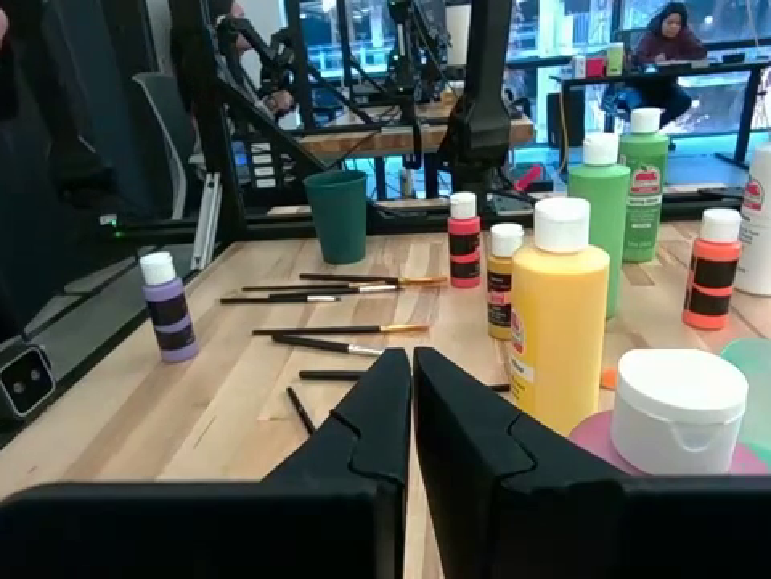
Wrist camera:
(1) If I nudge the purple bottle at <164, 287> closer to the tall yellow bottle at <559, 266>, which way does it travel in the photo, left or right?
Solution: right
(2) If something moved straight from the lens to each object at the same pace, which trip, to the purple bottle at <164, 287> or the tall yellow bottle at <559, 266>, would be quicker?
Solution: the tall yellow bottle
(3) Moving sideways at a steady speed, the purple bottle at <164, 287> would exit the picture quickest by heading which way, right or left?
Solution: left
